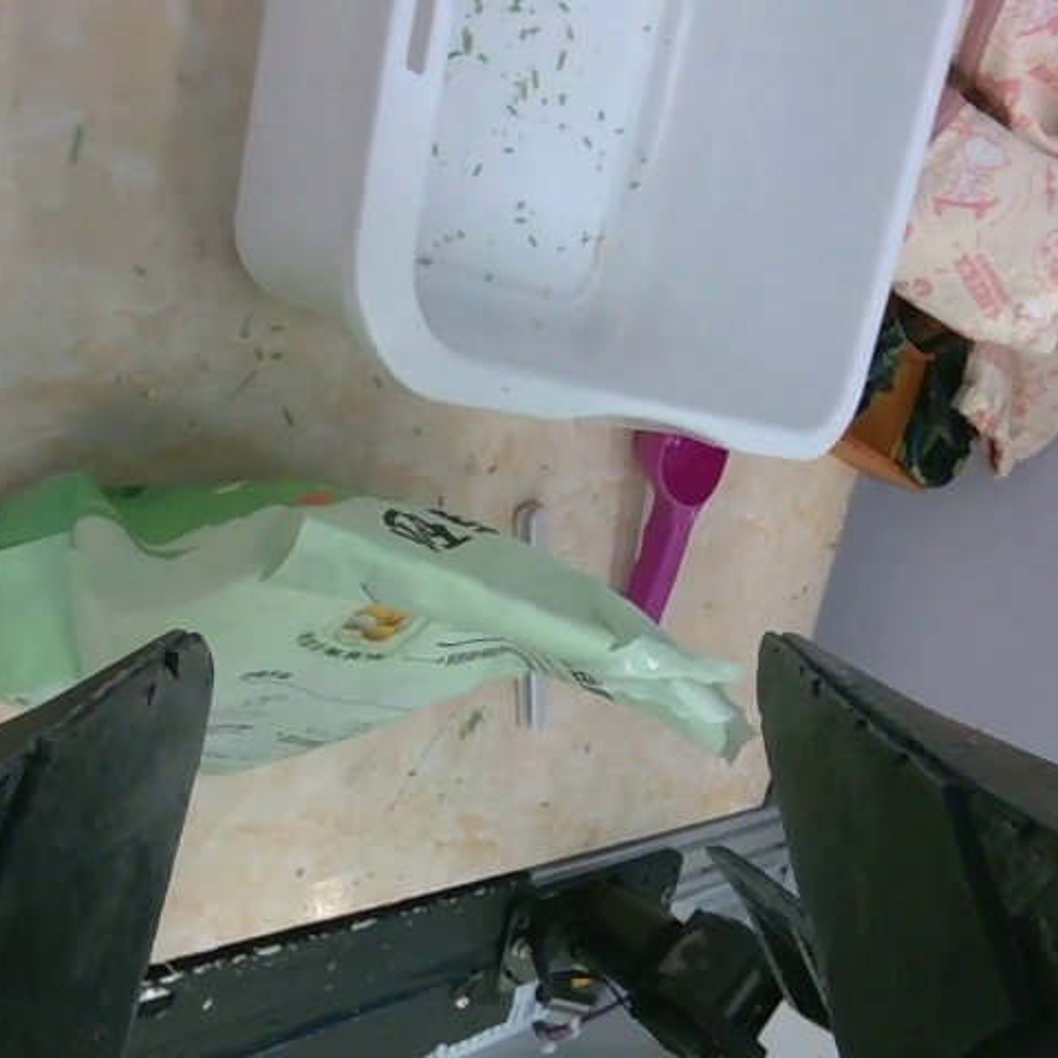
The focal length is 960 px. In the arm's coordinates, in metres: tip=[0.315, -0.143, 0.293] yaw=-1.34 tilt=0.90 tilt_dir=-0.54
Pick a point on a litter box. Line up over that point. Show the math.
Litter box: at (578, 192)
Going straight down, the gripper lands at: (282, 564)
Offset right in the picture ~ 0.309 m
Offset up in the picture ~ 0.096 m
Picture right, in the arm's axes = (cos(yaw), sin(yaw)) = (cos(-1.34), sin(-1.34)) = (0.229, -0.973)
Picture up, in the arm's axes = (-sin(yaw), cos(yaw)) = (0.973, 0.229)
Move = offset right * picture right + offset up * picture up = 0.309 * (0.229, -0.973) + 0.096 * (0.973, 0.229) = (0.164, -0.279) m
Target = tip + move = (0.315, -0.143) + (0.164, -0.279) = (0.479, -0.422) m
Distance to move = sqrt(0.164**2 + (-0.279)**2) = 0.324 m
Lined up to begin with (within 0.02 m)? 0.324 >= 0.02, so no
